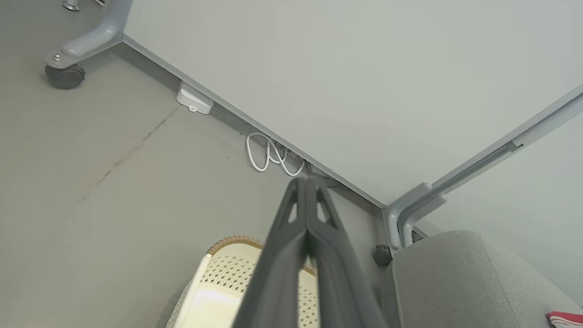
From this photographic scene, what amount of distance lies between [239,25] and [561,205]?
109.2 centimetres

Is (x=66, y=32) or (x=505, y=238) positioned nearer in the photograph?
(x=66, y=32)

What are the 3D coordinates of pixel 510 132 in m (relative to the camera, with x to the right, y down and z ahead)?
(0.589, -0.085, 0.702)

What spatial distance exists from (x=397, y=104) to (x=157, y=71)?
658 millimetres

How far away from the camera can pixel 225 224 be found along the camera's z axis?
2.060 ft

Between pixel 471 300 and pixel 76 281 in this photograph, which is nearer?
pixel 76 281

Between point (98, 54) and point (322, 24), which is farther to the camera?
point (98, 54)

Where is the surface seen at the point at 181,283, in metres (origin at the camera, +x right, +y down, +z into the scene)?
(-0.192, 0.211, 0.503)

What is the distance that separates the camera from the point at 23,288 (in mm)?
386

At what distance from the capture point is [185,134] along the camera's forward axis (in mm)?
721

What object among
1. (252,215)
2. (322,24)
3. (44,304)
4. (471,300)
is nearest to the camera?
(44,304)

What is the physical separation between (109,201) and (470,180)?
0.926 metres

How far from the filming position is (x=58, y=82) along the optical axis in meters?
0.585

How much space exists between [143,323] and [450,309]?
0.533 m

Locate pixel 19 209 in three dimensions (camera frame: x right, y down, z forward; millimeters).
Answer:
(-410, 69, 437)

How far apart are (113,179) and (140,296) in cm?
22.4

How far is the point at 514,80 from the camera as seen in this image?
620 mm

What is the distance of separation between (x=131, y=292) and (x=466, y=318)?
22.50 inches

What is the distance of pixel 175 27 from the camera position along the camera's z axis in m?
0.668

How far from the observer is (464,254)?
556 millimetres

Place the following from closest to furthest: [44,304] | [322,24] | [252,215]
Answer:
[44,304], [322,24], [252,215]

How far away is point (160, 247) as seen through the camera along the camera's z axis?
0.522 meters

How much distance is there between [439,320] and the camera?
1.663 ft
